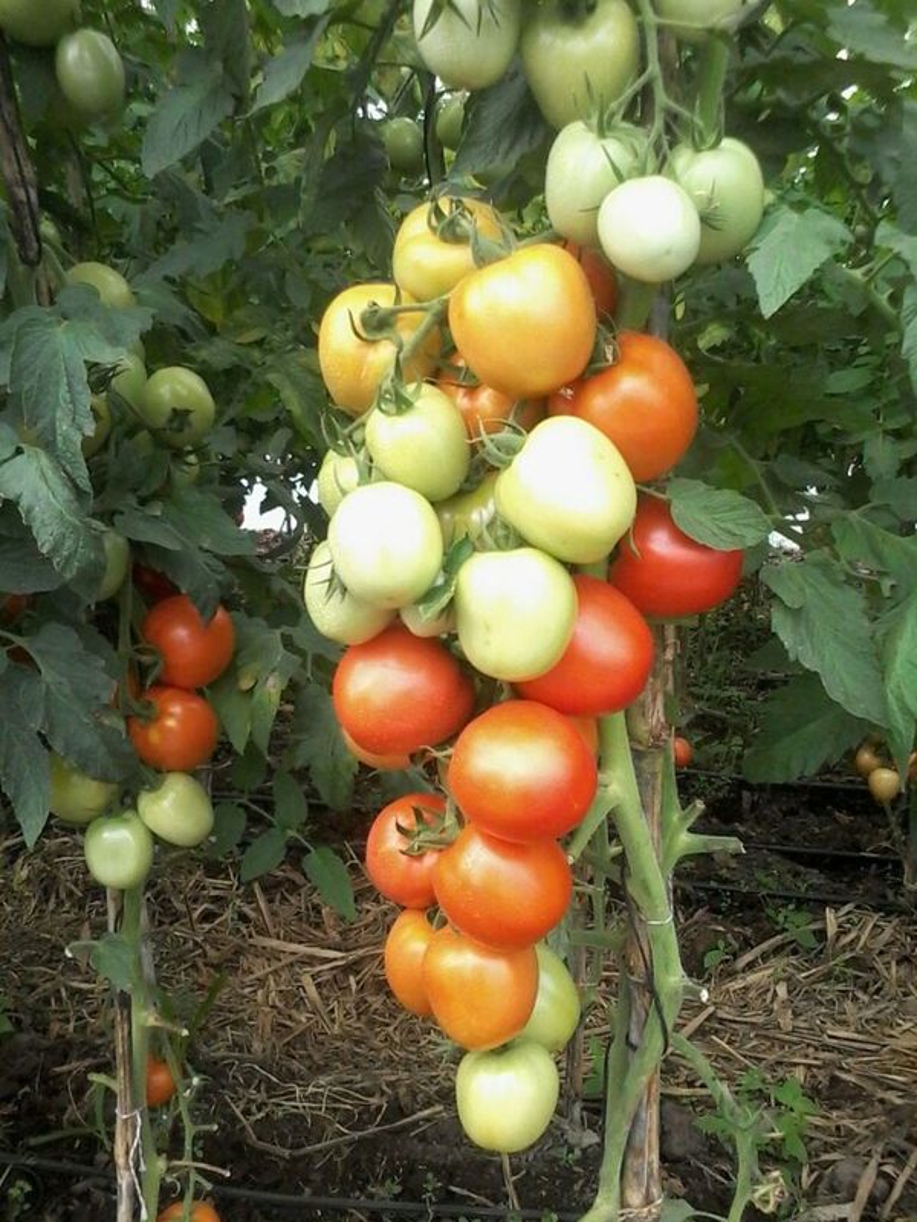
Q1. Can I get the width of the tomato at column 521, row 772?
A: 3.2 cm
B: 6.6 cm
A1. B: 6.6 cm

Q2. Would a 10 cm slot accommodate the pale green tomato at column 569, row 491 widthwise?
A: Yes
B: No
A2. A: Yes

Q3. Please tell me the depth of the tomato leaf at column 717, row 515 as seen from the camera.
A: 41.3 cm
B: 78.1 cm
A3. B: 78.1 cm

